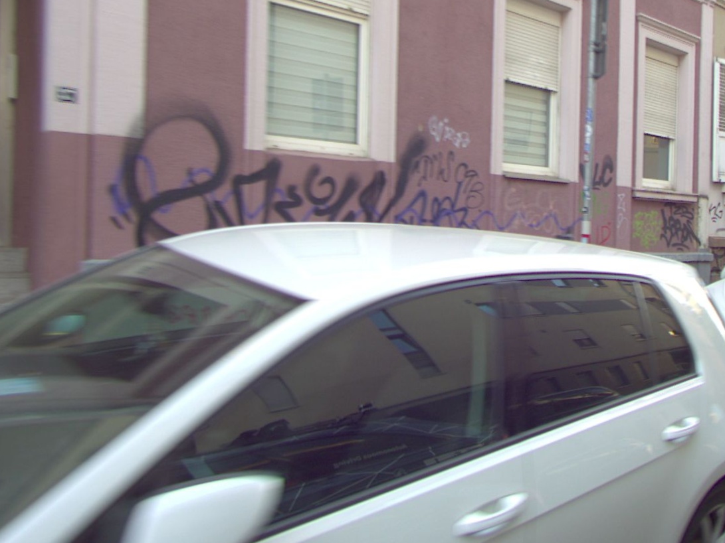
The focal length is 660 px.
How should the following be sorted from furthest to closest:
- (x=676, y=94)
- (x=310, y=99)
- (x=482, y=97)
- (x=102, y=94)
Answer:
1. (x=676, y=94)
2. (x=482, y=97)
3. (x=310, y=99)
4. (x=102, y=94)

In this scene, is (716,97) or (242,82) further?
(716,97)

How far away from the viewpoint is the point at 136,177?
490 centimetres

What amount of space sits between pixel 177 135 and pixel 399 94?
2078mm

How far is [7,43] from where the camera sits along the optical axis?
5.66m

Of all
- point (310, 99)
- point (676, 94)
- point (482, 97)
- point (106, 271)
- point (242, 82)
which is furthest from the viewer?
point (676, 94)

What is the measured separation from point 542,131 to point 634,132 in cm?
142

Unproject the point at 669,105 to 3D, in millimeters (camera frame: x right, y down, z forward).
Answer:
(4395, -2291, 8864)

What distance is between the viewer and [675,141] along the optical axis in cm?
907

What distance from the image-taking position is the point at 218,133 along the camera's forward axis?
5193mm

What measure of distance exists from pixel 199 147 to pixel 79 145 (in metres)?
0.80

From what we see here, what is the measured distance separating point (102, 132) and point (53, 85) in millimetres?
405

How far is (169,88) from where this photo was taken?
5.00 metres

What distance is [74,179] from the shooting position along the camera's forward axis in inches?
187

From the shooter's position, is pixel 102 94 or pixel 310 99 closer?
pixel 102 94

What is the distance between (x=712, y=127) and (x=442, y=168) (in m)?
5.30

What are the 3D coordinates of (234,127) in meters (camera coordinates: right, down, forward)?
(-0.98, -1.09, 5.27)

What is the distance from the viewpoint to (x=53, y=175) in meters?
4.69

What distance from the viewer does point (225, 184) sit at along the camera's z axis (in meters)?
5.28

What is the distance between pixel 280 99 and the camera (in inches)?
228

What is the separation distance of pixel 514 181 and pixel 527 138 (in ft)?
2.67

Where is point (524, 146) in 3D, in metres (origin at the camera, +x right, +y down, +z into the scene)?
(1.89, -1.40, 7.44)

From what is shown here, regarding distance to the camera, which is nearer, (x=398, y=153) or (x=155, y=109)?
(x=155, y=109)
